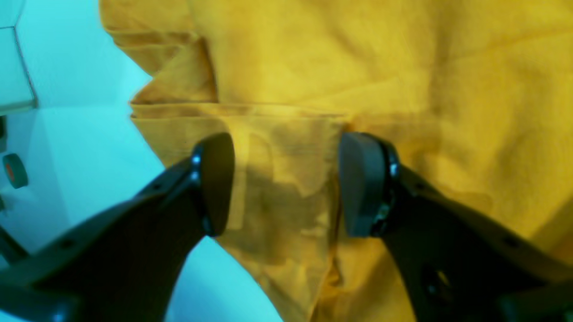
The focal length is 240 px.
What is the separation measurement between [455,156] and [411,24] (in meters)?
0.07

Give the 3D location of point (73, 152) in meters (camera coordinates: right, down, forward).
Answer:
(-0.240, -0.012, 0.264)

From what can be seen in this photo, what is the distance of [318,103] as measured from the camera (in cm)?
13.7

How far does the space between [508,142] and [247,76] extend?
13.5 cm

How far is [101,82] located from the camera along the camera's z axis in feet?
0.69

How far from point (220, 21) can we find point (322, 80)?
6.8cm

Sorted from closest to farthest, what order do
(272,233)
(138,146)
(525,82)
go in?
(525,82) → (272,233) → (138,146)

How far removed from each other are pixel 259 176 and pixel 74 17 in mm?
217

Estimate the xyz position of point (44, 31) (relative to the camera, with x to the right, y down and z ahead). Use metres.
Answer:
(-0.228, -0.122, 0.219)

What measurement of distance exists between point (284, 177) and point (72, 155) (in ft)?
0.90

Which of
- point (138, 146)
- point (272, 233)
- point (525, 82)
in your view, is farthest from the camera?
point (138, 146)

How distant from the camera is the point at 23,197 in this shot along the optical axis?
0.37 meters

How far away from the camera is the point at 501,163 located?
0.361 feet

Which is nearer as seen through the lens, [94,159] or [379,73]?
[379,73]

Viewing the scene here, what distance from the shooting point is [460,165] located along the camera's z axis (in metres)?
0.12

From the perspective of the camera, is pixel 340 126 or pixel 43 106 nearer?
pixel 340 126

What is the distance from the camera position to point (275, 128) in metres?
0.13

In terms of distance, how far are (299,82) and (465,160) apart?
9.3cm

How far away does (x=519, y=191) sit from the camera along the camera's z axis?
0.11m

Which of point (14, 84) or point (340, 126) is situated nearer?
point (340, 126)

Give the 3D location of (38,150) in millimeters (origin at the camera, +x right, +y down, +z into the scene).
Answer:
(-313, -17, 295)

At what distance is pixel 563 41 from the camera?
88 mm

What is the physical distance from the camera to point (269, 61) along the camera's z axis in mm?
142
